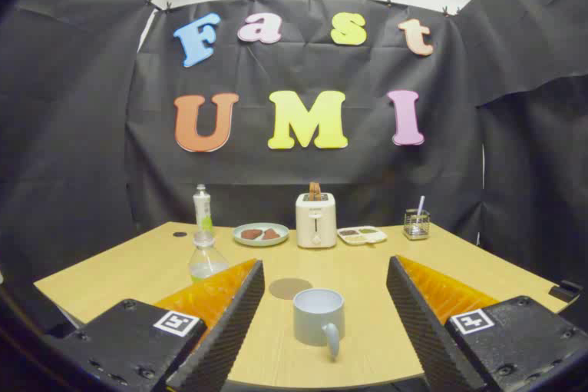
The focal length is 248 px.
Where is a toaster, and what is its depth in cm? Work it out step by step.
Location: (316, 220)
Opposite edges: (296, 221), (335, 219)
Size in the image = sqrt((335 - 296)^2 + (221 - 219)^2) = 39 px
Real size: about 12.4 cm
Depth = focal length * real size / size in the image = 248 * 12.4 / 39 = 78.9 cm
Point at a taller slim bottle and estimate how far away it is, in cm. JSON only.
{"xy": [202, 208], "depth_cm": 77.3}
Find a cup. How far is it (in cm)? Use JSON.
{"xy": [318, 317], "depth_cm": 27.3}
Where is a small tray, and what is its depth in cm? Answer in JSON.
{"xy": [361, 235], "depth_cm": 82.7}
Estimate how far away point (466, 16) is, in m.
1.021
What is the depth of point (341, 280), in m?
0.506
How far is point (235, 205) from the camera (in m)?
1.013
